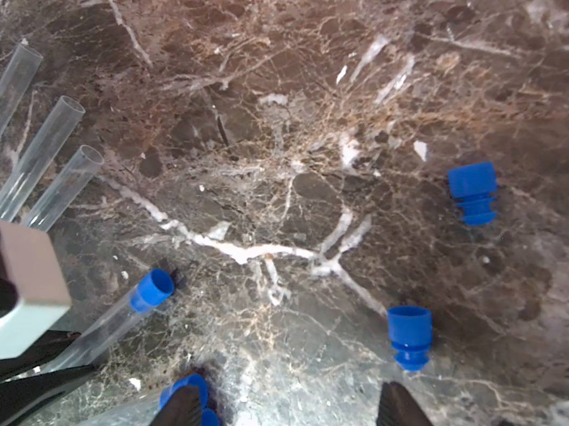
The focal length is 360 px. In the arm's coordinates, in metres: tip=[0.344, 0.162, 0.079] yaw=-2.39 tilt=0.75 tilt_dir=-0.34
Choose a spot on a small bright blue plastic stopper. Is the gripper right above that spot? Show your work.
Small bright blue plastic stopper: at (154, 287)
Going straight down, the gripper lands at: (345, 351)
Error right in the image ≈ -0.093 m
Error up in the image ≈ 0.023 m
Image right, in the arm's axes = (cos(yaw), sin(yaw)) = (cos(-2.39), sin(-2.39)) = (-0.731, -0.683)
Image up, in the arm's axes = (-sin(yaw), cos(yaw)) = (0.683, -0.731)
Move = error right × image right + error up × image up = -0.093 × (-0.731, -0.683) + 0.023 × (0.683, -0.731) = (0.084, 0.047) m
Target = tip + move = (0.344, 0.162) + (0.084, 0.047) = (0.428, 0.209) m
Distance to move = √(0.084² + 0.047²) = 0.096 m
Lined up (within 0.02 m)? 0.096 ≥ 0.02, so no
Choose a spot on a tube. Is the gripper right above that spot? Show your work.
Tube: at (26, 60)
Going straight down, the gripper lands at: (345, 351)
Error right in the image ≈ -0.226 m
Error up in the image ≈ 0.169 m
Image right, in the arm's axes = (cos(yaw), sin(yaw)) = (cos(-2.39), sin(-2.39)) = (-0.731, -0.683)
Image up, in the arm's axes = (-sin(yaw), cos(yaw)) = (0.683, -0.731)
Move = error right × image right + error up × image up = -0.226 × (-0.731, -0.683) + 0.169 × (0.683, -0.731) = (0.281, 0.031) m
Target = tip + move = (0.344, 0.162) + (0.281, 0.031) = (0.625, 0.193) m
Distance to move = √(0.281² + 0.031²) = 0.283 m
Lined up (within 0.02 m)? 0.283 ≥ 0.02, so no
